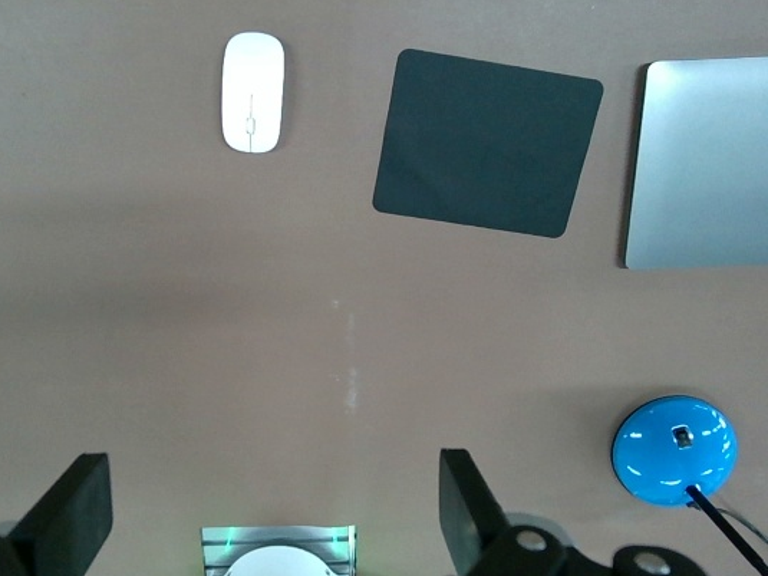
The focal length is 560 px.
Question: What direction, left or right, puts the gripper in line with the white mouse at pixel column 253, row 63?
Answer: Left!

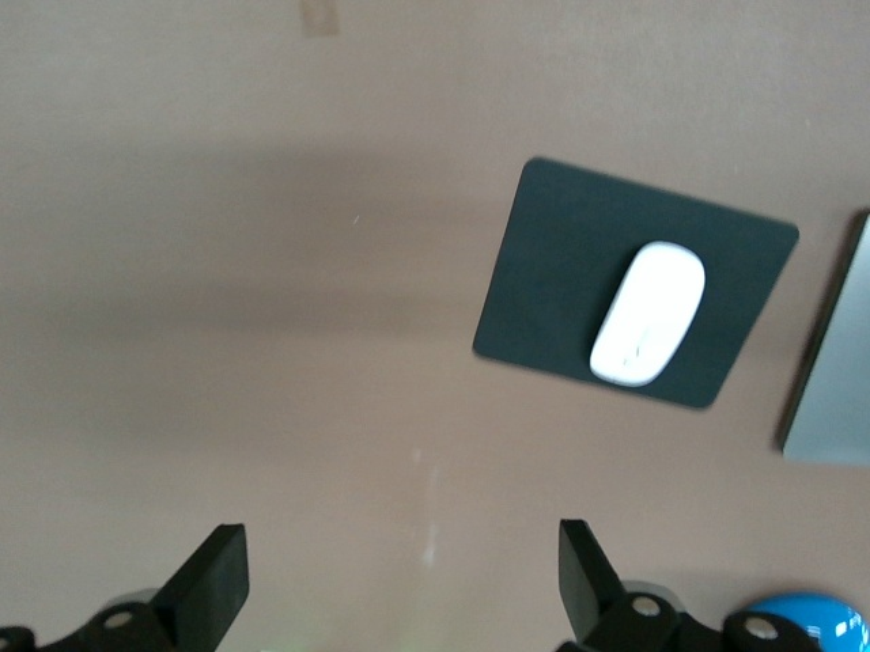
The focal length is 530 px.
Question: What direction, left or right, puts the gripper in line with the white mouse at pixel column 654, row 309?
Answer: Right!

